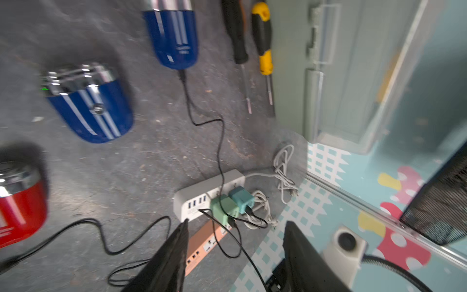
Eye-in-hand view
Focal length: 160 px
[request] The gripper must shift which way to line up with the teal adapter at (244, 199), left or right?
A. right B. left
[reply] A.
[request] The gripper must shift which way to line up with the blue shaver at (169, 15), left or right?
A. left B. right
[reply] A.
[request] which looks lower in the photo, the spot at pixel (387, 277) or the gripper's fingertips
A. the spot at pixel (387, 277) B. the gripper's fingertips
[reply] A.
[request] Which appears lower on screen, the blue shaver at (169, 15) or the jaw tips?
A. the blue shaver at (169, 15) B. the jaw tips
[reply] B.
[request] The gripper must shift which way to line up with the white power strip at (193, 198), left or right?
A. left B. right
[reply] A.
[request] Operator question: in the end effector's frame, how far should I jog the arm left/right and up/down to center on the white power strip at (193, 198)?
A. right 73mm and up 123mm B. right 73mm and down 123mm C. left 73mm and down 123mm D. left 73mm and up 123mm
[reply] C.
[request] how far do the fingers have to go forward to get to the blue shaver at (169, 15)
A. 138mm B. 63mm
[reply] A.
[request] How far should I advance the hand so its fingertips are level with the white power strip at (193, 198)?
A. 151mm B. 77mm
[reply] A.
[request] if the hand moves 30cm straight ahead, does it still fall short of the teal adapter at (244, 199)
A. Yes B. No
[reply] B.
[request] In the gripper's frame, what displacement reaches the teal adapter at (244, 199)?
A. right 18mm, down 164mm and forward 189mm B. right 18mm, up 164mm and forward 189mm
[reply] A.
